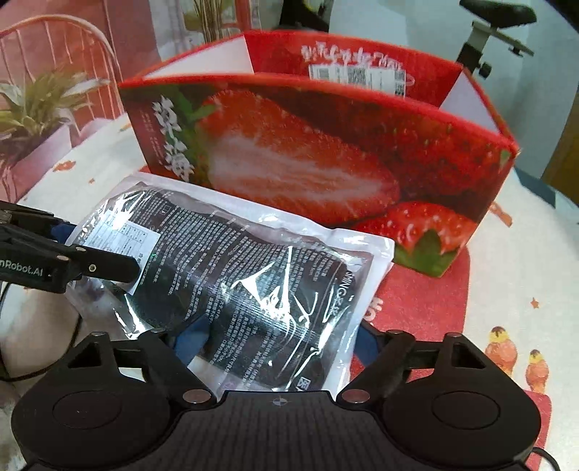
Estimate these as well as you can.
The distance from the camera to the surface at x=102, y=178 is 31 cm.
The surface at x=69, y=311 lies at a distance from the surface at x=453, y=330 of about 32 cm.
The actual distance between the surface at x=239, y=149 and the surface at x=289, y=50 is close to 23 cm.
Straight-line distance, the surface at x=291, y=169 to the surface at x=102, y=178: 29 cm.
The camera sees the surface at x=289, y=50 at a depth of 30 cm.
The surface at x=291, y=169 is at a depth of 18 cm.
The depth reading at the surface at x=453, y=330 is 17 cm.
